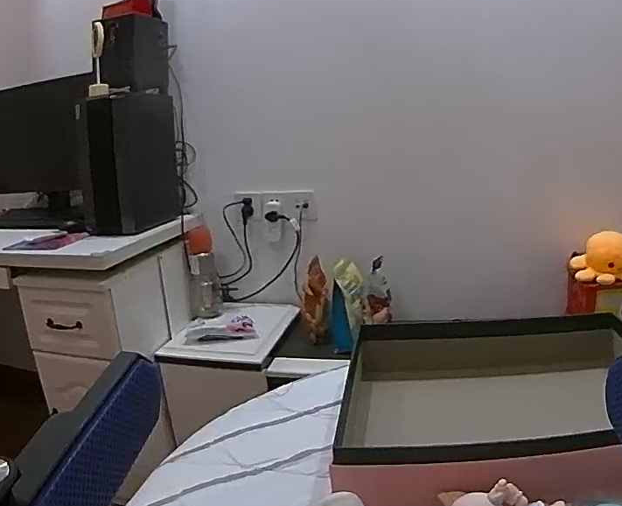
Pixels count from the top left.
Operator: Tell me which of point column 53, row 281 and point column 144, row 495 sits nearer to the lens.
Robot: point column 144, row 495
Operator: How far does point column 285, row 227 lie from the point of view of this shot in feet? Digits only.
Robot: 5.3
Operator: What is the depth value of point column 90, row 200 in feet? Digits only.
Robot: 4.5
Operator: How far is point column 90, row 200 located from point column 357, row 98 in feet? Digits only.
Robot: 2.6
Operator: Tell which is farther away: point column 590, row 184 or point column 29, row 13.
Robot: point column 29, row 13
